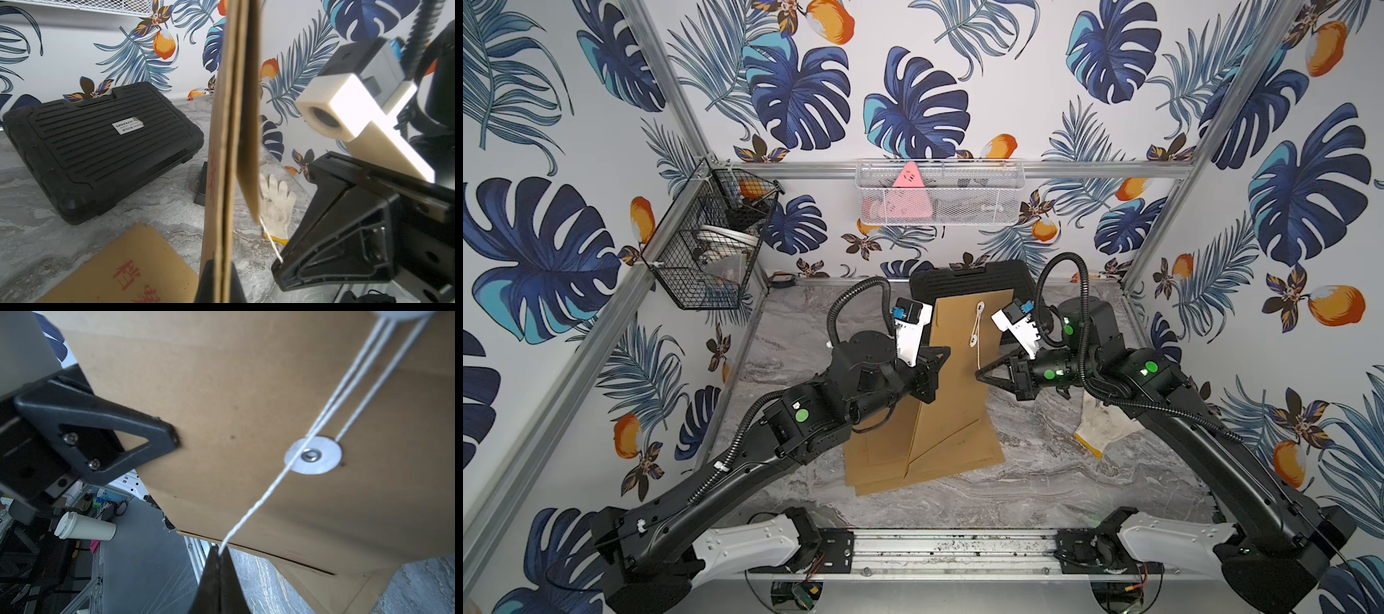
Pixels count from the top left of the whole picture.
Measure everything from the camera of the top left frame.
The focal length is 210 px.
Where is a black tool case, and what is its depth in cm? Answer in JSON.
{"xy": [102, 146], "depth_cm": 45.1}
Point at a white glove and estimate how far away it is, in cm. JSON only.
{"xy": [276, 201], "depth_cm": 62.1}
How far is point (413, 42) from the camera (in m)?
0.116
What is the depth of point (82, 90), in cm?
56.0
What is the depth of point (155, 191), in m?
0.511
